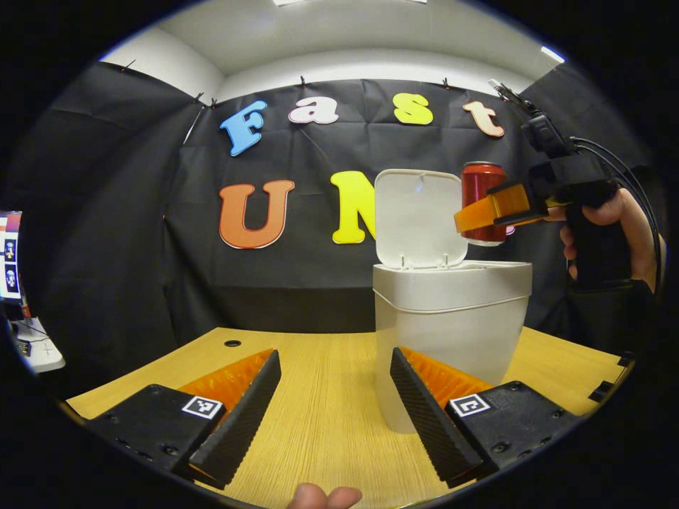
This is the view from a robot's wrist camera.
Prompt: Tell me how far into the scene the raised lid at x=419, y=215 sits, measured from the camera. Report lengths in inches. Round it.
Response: 14 inches

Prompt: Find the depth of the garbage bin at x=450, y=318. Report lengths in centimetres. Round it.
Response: 18 centimetres

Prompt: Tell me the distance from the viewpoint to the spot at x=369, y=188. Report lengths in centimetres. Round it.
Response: 73 centimetres

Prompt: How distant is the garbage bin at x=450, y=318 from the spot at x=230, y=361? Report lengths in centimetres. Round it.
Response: 48 centimetres

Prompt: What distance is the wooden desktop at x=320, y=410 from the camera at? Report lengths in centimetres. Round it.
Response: 28 centimetres

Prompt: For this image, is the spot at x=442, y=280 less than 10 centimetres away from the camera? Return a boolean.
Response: false

